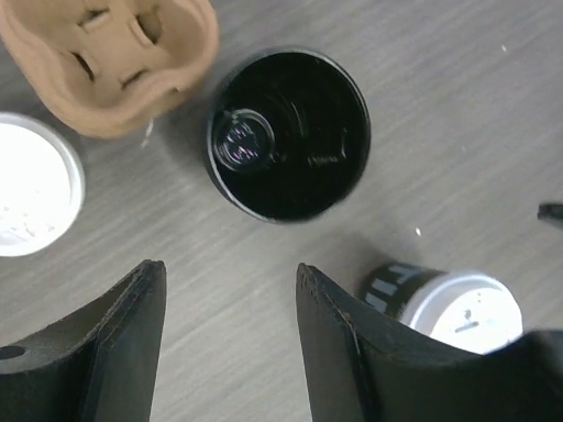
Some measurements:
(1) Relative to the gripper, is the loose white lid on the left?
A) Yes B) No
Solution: A
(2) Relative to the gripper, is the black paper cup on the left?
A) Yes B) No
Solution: B
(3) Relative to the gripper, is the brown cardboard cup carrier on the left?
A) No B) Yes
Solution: B
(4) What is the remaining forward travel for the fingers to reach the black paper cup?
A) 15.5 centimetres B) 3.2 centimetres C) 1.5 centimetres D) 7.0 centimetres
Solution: A
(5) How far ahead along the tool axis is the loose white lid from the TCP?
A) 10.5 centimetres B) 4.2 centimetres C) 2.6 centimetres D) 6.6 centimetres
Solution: A
